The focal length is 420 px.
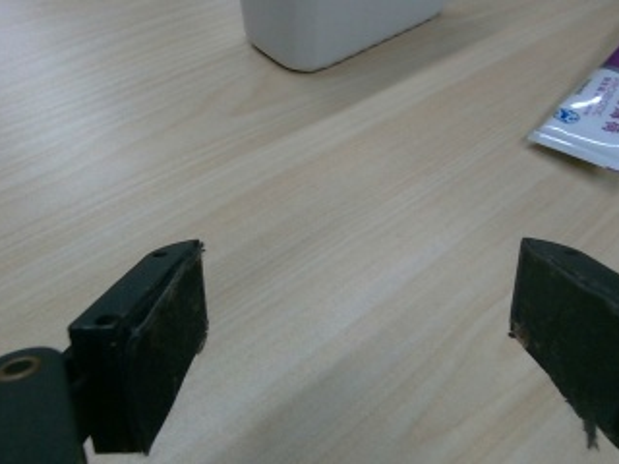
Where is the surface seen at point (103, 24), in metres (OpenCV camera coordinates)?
(-0.140, -0.141, 0.289)

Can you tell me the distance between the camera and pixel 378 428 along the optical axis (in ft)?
0.443

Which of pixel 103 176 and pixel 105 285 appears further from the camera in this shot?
pixel 103 176

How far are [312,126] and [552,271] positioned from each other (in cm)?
16.6

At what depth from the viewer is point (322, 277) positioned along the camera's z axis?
0.555 ft

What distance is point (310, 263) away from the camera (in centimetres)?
17.3

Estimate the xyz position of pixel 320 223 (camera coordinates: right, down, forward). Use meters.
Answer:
(0.005, -0.004, 0.186)

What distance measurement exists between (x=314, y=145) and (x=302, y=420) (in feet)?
0.436

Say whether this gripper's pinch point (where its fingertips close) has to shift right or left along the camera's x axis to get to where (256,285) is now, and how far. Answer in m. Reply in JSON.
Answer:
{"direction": "left", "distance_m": 0.035}

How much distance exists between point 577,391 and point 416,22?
0.899 feet

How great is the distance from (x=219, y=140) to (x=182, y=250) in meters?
0.139

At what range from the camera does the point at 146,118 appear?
22.8cm

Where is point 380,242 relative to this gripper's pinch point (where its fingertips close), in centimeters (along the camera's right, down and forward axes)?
(1.6, -0.3, 6.7)

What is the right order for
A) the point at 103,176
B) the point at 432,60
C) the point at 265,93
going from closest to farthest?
the point at 103,176 → the point at 265,93 → the point at 432,60

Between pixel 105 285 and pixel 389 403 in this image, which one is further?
pixel 105 285

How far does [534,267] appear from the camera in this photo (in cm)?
8.6

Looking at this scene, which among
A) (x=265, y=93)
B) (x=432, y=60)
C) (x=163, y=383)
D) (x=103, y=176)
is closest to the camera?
(x=163, y=383)

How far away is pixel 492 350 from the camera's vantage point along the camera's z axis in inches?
5.94

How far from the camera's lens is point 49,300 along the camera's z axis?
16.2 cm

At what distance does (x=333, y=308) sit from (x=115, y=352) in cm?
10.5

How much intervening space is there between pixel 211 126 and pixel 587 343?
0.199 m

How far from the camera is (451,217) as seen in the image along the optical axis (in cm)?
18.9

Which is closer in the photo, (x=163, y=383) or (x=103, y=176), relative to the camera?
(x=163, y=383)

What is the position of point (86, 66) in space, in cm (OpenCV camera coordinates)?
(-13.5, -10.0, 25.8)

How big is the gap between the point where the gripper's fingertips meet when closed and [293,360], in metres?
0.056

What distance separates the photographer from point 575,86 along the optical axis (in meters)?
0.255

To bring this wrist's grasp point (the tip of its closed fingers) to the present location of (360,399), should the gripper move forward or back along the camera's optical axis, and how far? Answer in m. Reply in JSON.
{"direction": "forward", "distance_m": 0.028}
